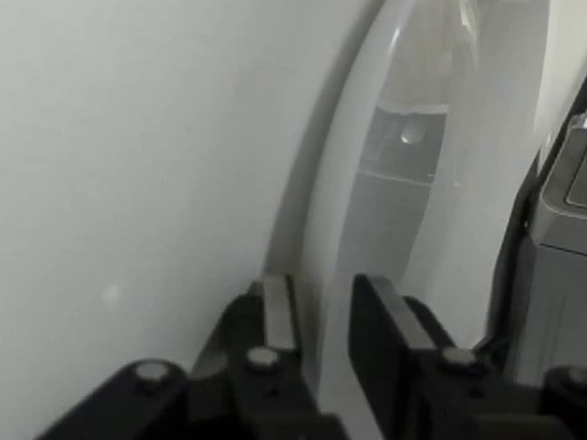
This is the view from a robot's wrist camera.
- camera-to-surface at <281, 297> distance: 16.1 centimetres.
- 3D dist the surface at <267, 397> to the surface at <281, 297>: 4.5 centimetres.
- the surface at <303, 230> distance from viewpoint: 18.7 centimetres.
